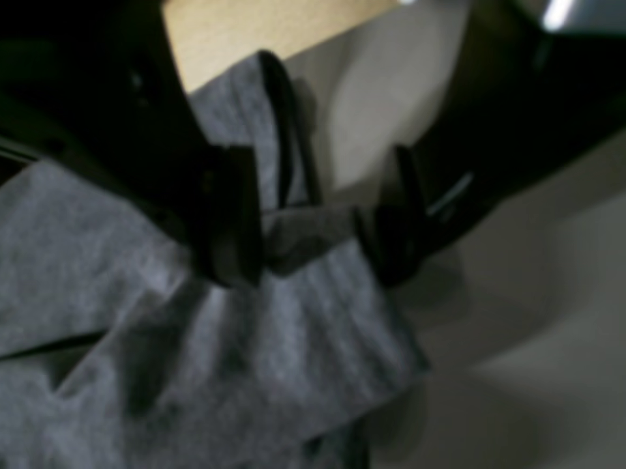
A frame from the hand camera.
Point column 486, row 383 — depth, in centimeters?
9.8 cm
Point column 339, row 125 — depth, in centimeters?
13.5 cm
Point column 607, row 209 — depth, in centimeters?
9.5 cm
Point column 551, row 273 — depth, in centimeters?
9.7 cm
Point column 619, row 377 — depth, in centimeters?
8.6 cm
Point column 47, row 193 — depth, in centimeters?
19.5 cm
